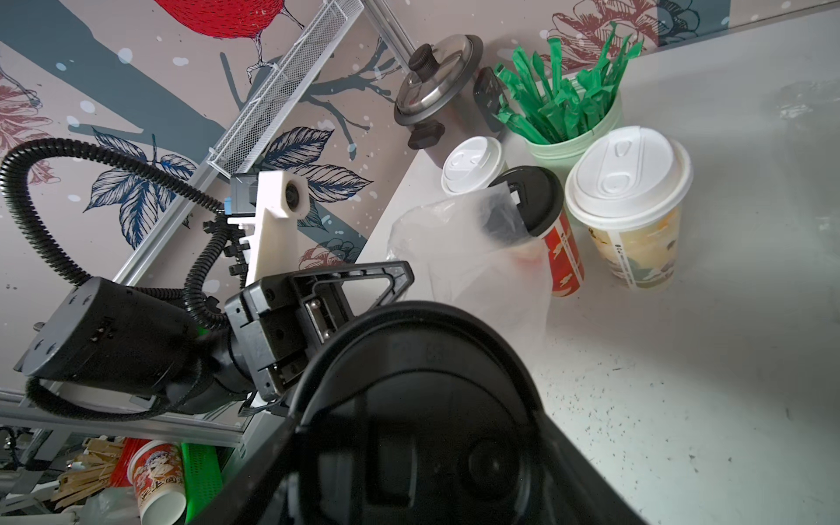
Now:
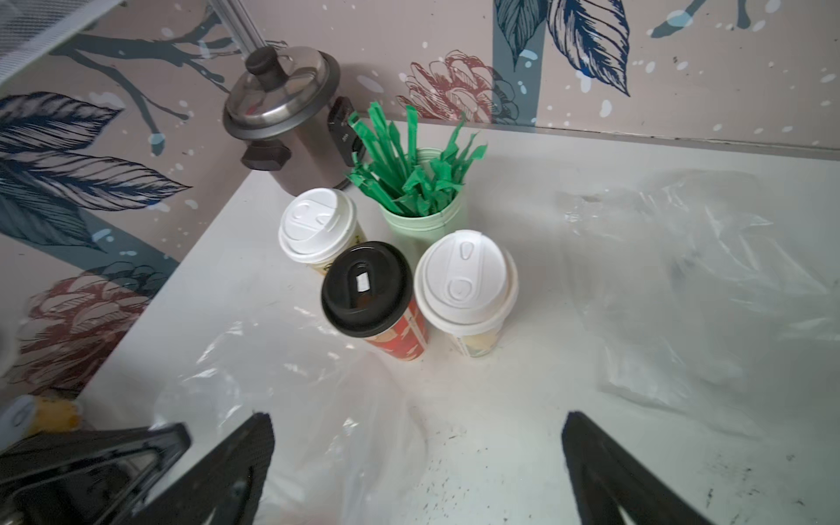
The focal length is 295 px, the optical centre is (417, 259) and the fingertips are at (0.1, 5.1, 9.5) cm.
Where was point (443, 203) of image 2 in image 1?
[594, 118]
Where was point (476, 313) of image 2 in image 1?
[637, 201]
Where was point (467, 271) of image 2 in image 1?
[623, 166]
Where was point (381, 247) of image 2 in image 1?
[531, 168]
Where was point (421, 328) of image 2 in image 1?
[576, 254]
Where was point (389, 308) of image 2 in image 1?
[541, 214]
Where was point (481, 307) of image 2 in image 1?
[643, 193]
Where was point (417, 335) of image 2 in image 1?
[570, 261]
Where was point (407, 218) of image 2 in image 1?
[554, 145]
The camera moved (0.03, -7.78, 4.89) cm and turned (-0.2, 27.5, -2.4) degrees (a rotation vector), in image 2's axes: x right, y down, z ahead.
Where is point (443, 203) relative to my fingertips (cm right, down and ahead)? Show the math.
In image 1: (594, 118)
Lens distortion: small, but non-square pixels can throw off triangulation
Estimated depth ≈ 30.3 cm
Right of the camera ≈ 2.7 cm
Down from the camera ≈ -5.3 cm
From the fingertips = (right, down, depth) - fingertips = (2.7, -5.3, 30.3) - (0.1, 5.1, 9.5) = (2.6, -10.4, 20.8) cm
Would the fingertips close on that exact spot? no
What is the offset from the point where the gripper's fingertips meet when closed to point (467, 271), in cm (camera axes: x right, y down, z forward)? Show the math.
In image 1: (623, 166)
Lens distortion: small, but non-square pixels can throw off triangulation
Estimated depth ≈ 24.8 cm
Right of the camera = (x - centre x) · depth / focal length = (467 - 417) · 24.8 / 295 = 4.2 cm
Down from the camera = (y - centre y) · depth / focal length = (271 - 259) · 24.8 / 295 = 1.0 cm
From the fingertips = (right, down, depth) - fingertips = (4.2, 1.0, 24.8) - (0.1, 5.1, 9.5) = (4.1, -4.1, 15.3) cm
Would the fingertips close on that exact spot? no
